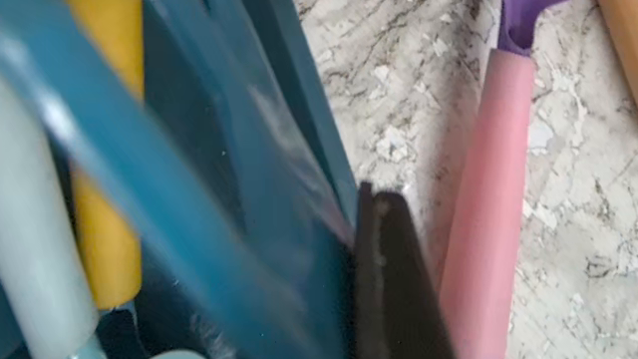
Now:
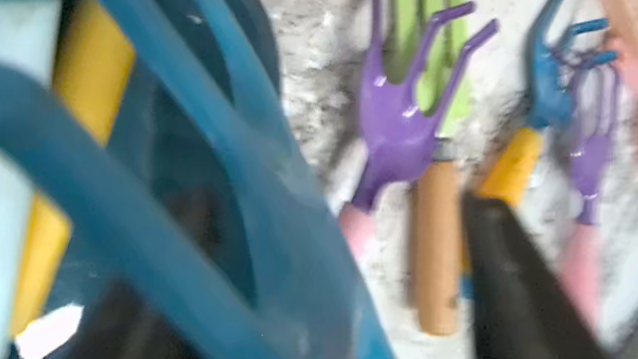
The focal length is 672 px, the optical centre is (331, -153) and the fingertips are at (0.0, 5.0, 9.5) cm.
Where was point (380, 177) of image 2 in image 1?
[528, 9]
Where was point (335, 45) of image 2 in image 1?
out of view
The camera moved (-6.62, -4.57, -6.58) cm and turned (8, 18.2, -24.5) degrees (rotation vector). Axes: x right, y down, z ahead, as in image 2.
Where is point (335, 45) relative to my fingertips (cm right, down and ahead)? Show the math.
Same point in image 1: out of view, so can't triangulate
Depth by eye ~ 33.7 cm
Right of the camera ~ 0.2 cm
Down from the camera ~ 9.3 cm
From the fingertips = (right, down, depth) - fingertips = (0.2, 9.3, 33.7) - (0.0, 5.0, 9.5) = (0.2, 4.3, 24.2) cm
Is that point where the fingertips would close? no
